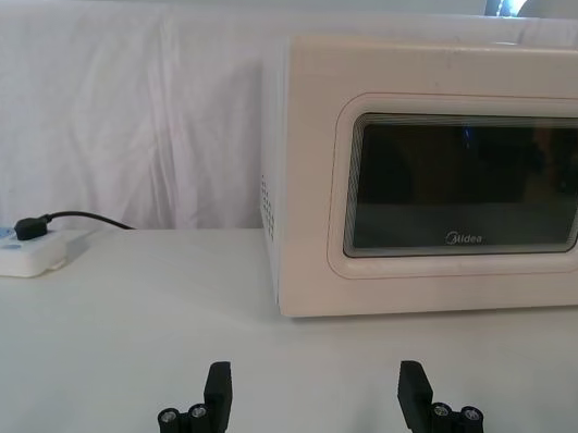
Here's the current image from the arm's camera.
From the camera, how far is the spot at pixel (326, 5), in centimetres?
Roughly 83.0 centimetres.

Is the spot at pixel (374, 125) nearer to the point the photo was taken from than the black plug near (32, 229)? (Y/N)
Y

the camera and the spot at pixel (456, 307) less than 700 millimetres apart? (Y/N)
Y

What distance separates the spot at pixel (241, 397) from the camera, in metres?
That's 0.310 metres.

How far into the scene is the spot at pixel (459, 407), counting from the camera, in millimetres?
Roughly 303 millimetres from the viewpoint.

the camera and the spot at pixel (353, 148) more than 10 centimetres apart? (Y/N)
Y

